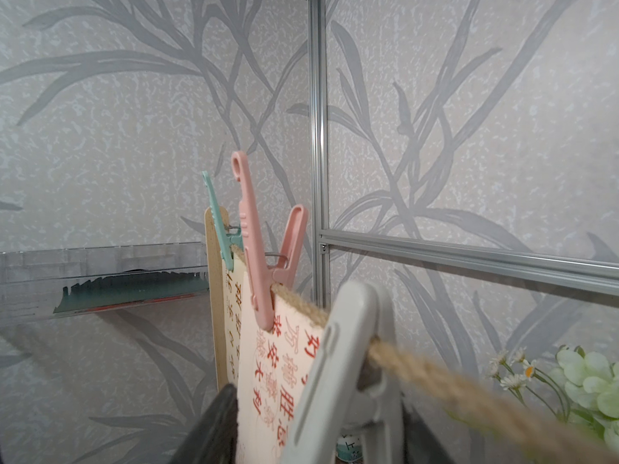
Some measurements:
tool tip to the white clothespin at (349, 403), distance please
In inches, please. Just the number. 1.4
